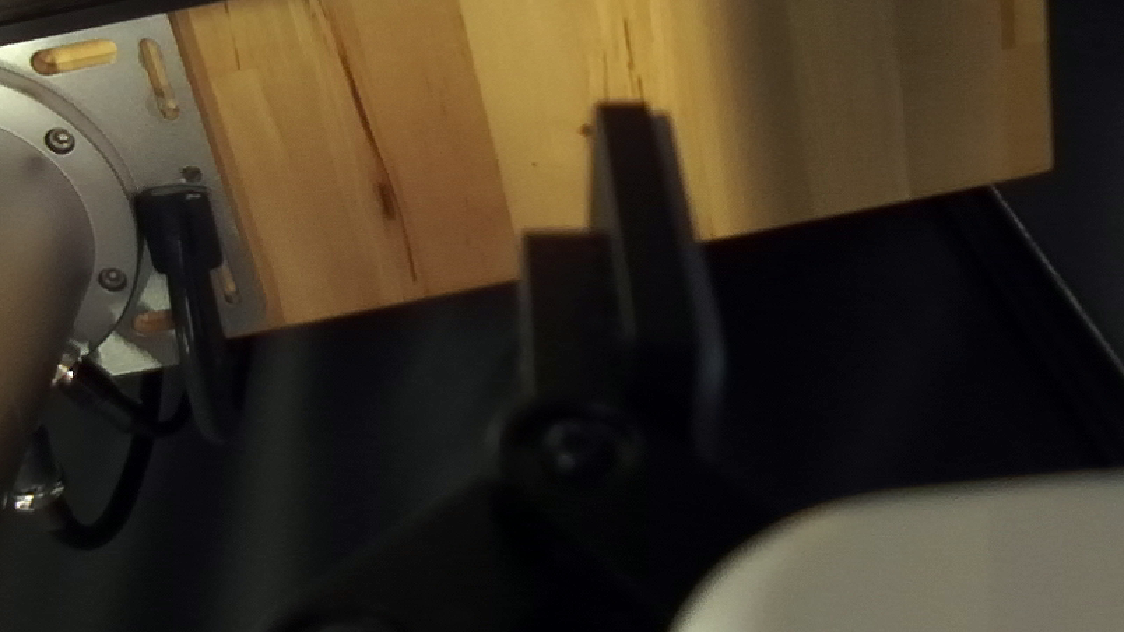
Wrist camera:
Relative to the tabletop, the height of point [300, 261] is 0.0 cm.
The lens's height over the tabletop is 45.7 cm.
